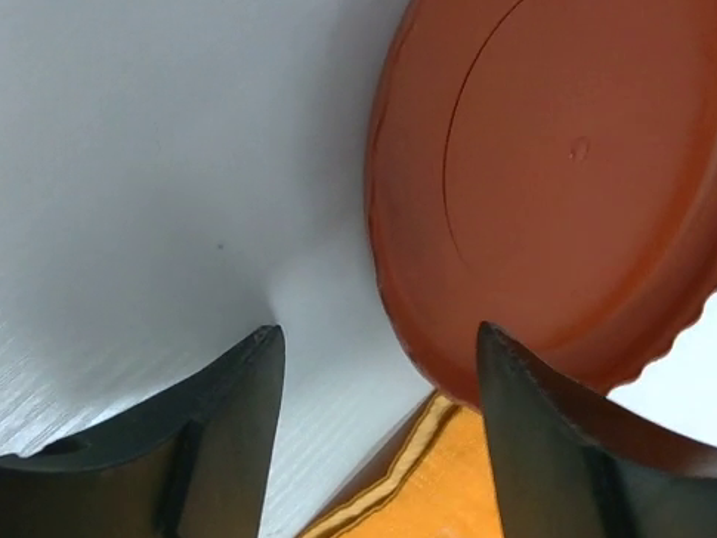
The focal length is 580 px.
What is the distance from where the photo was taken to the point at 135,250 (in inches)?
5.06

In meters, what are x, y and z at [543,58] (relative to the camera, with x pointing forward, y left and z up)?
(0.162, -0.053, 0.060)

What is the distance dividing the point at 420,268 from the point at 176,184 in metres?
0.07

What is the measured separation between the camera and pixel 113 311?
0.13 metres

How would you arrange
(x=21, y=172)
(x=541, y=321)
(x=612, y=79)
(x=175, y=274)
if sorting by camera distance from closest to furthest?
(x=21, y=172) → (x=175, y=274) → (x=612, y=79) → (x=541, y=321)

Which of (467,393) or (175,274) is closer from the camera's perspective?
(175,274)

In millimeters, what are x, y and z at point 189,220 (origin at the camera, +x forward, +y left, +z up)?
(132, 38, 11)

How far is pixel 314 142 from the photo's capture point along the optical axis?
140 mm

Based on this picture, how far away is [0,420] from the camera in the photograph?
12.8cm

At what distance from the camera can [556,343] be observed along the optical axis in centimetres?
20.7

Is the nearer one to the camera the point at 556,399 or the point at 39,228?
the point at 556,399

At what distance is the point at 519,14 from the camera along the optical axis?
0.500ft

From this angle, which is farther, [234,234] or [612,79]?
[612,79]

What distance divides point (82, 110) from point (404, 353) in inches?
4.35

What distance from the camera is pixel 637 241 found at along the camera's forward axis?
0.693 feet

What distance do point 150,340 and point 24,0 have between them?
0.245 ft

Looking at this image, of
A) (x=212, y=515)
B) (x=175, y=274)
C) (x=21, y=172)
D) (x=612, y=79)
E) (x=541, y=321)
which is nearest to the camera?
(x=212, y=515)

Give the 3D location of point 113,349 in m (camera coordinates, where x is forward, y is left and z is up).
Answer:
(0.134, 0.056, -0.018)

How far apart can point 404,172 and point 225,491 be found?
9.3cm

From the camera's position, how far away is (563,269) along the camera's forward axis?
19.8 cm

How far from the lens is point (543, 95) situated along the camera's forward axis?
0.17 m

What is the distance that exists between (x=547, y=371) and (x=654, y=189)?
13.6 cm

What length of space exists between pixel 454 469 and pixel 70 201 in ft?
0.49
